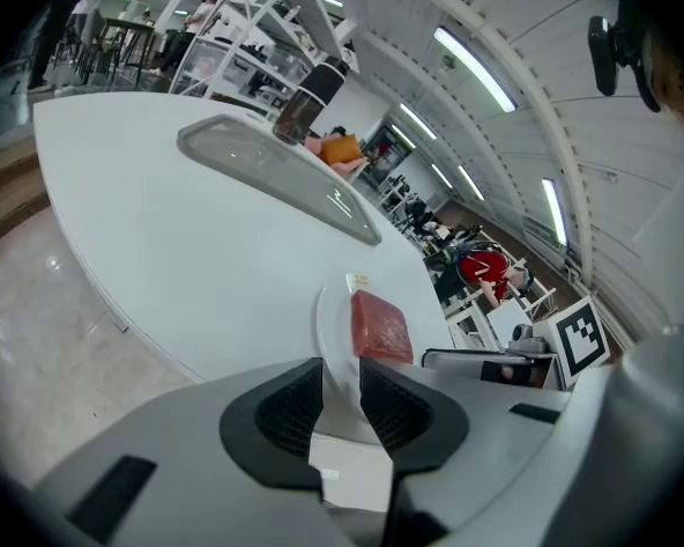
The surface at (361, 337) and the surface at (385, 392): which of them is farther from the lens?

the surface at (361, 337)

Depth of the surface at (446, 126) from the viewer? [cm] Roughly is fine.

roughly 301 cm

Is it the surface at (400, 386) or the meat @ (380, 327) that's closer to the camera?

the surface at (400, 386)

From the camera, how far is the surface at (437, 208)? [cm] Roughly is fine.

roughly 502 cm

